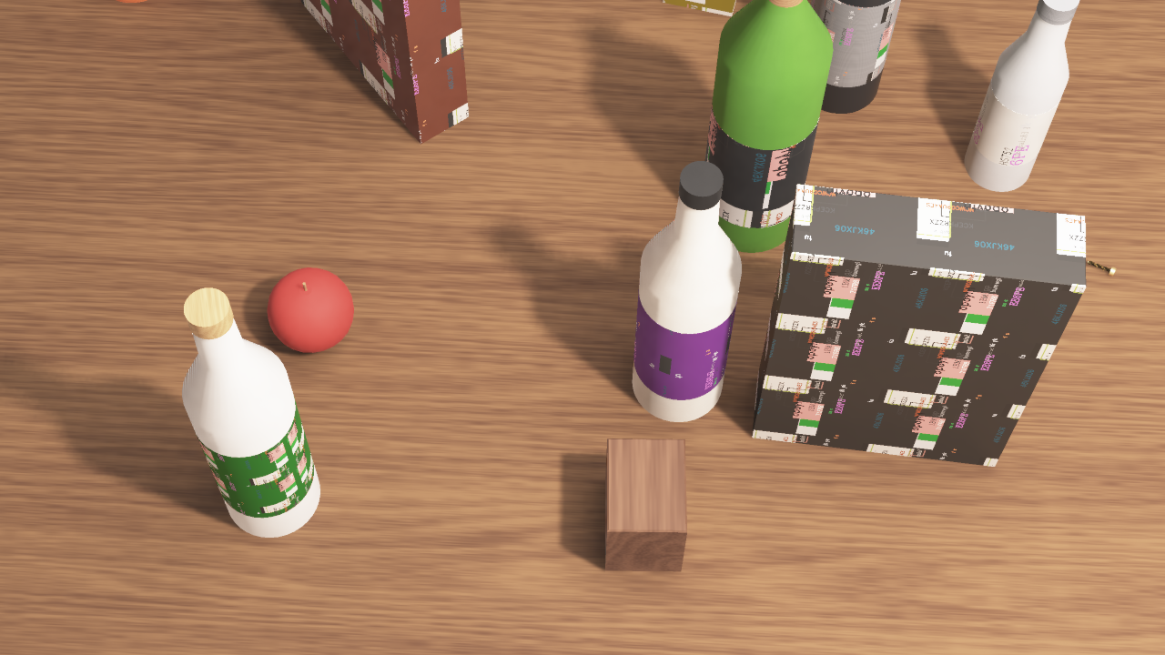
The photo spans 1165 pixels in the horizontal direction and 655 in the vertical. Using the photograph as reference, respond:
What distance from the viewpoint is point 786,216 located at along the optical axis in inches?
58.66

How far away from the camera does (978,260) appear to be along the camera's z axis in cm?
118.1

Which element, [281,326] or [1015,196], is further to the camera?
[1015,196]

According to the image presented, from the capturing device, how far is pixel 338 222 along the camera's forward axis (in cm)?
153.5

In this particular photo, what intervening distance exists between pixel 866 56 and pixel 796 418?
13.75 inches

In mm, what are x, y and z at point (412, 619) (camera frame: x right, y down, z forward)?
(-133, 229, 1353)

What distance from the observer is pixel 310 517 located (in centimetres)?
139.4

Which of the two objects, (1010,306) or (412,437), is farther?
(412,437)

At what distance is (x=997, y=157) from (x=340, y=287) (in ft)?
1.905

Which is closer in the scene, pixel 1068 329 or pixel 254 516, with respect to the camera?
pixel 254 516

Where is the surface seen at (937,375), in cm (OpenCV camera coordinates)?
(26.7, 3.6, 130.2)

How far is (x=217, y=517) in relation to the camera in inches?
54.90

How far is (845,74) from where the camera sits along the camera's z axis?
1547 millimetres

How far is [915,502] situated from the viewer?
140.6 centimetres

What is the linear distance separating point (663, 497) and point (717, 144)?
0.990 feet

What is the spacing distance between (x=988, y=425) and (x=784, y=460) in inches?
6.66

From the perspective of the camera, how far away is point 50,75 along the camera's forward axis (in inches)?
63.50
